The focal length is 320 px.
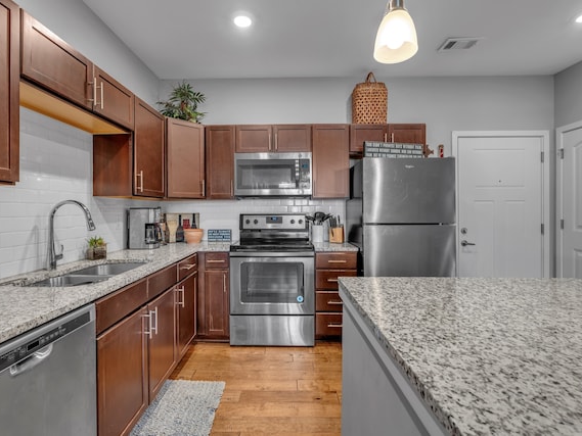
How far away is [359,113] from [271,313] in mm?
2179

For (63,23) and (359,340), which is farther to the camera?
(63,23)

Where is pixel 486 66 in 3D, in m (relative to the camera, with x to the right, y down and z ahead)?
(1.98, -1.54, 3.30)

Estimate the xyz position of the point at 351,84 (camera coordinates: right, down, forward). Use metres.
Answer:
(0.66, -1.48, 3.52)

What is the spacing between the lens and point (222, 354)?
2.69 metres

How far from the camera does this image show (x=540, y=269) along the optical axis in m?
3.50

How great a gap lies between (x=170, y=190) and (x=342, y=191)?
5.50 ft

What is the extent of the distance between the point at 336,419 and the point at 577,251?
301 cm

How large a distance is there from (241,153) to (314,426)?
7.71ft

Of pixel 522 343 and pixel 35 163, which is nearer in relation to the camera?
pixel 522 343

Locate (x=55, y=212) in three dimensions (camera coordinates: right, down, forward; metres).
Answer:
(-1.51, -0.03, 1.96)

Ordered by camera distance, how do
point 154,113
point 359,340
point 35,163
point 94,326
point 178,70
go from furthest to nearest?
point 178,70 > point 154,113 > point 35,163 > point 94,326 > point 359,340

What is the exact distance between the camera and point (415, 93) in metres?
3.53

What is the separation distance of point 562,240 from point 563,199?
423 millimetres

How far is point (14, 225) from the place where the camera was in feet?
5.46

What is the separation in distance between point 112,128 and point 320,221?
2.09 m

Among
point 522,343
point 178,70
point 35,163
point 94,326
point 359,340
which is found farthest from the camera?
point 178,70

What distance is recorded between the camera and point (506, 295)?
3.84 feet

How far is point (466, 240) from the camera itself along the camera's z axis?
11.5 feet

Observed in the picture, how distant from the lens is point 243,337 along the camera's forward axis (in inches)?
112

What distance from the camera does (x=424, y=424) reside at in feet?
1.90

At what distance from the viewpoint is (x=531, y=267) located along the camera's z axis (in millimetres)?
3503

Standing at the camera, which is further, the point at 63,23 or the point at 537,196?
the point at 537,196
